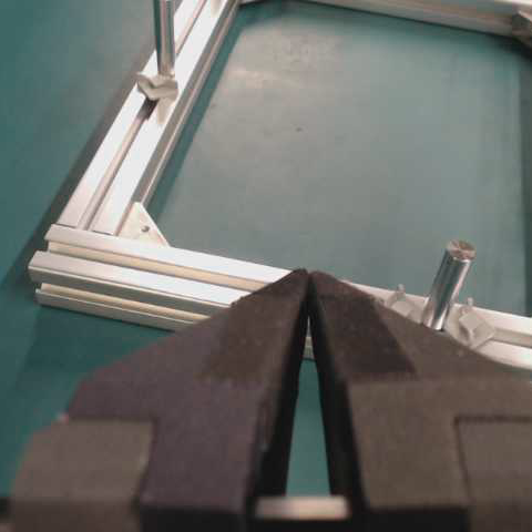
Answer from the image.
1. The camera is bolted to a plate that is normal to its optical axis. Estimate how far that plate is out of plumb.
50 degrees
